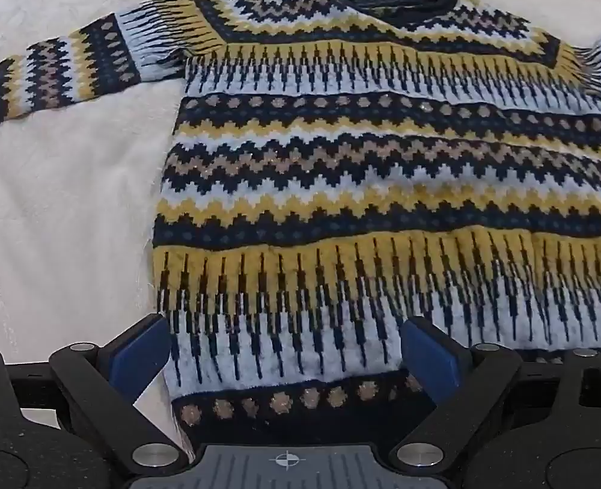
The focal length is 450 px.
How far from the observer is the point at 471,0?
40.9cm

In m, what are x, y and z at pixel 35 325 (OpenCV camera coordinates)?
(-0.150, 0.047, 0.223)

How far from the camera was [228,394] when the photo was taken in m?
0.208

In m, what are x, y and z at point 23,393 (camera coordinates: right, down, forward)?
(-0.061, 0.034, 0.082)

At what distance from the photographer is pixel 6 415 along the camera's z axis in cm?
6.3

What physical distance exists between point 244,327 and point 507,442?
0.569 ft

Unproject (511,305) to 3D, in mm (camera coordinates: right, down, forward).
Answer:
(117, 34, 231)

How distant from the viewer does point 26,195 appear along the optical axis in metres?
0.263

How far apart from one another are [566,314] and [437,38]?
0.263m

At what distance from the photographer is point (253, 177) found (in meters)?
0.270

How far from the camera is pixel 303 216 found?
25.7 centimetres

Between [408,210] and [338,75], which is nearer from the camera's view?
[408,210]

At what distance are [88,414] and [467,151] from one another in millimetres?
270

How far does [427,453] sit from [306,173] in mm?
222

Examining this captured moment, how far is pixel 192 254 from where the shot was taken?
9.55 inches

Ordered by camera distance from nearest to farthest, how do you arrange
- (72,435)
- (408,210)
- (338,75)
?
(72,435) < (408,210) < (338,75)

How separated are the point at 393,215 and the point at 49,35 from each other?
0.362m

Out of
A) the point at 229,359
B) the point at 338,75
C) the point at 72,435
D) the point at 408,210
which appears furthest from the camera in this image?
the point at 338,75

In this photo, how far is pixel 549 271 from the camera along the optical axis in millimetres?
240

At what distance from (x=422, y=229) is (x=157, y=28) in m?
0.283

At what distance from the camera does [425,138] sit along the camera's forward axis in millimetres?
283

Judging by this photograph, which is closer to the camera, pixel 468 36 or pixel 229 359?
pixel 229 359

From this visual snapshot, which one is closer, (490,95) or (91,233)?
(91,233)
